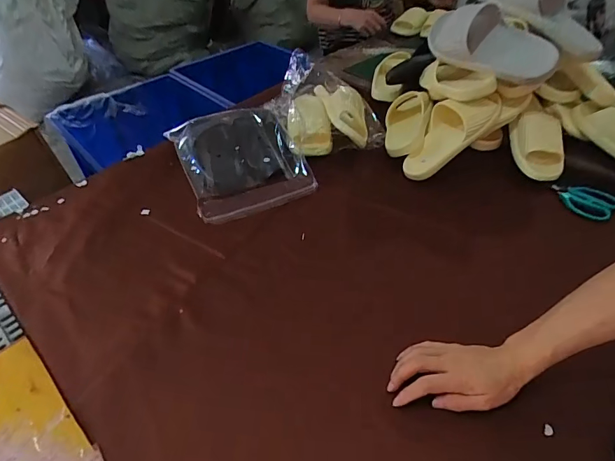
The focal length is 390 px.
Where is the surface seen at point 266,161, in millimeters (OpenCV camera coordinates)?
(-90, -153, 866)

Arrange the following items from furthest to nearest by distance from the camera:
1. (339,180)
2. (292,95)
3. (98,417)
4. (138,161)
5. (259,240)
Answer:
(292,95), (138,161), (339,180), (259,240), (98,417)

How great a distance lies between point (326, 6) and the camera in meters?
1.52

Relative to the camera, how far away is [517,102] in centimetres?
79.9

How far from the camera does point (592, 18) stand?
123.1 cm

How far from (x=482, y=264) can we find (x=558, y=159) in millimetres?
300

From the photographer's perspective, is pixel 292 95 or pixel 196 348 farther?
pixel 292 95

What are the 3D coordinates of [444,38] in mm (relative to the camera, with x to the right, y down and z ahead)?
(289, -406, 831)

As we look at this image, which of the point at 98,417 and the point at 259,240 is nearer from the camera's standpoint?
the point at 98,417

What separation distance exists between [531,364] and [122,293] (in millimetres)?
590

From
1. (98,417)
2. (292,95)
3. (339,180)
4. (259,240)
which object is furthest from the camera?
(292,95)

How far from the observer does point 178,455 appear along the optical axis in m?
0.52

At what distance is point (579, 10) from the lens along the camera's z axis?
3.909 feet

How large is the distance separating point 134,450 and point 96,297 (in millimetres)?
242

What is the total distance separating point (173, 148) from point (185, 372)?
53.8cm

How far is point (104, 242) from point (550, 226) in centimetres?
81.1

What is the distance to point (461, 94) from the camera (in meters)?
0.77

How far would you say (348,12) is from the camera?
4.925 feet

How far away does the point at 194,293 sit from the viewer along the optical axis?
0.61 meters

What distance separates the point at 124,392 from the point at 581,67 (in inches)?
44.39

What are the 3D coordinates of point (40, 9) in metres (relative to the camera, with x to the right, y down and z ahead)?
(-1.480, -1.226, 2.162)

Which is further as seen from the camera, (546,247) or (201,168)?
(201,168)

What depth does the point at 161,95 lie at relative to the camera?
154.2 centimetres
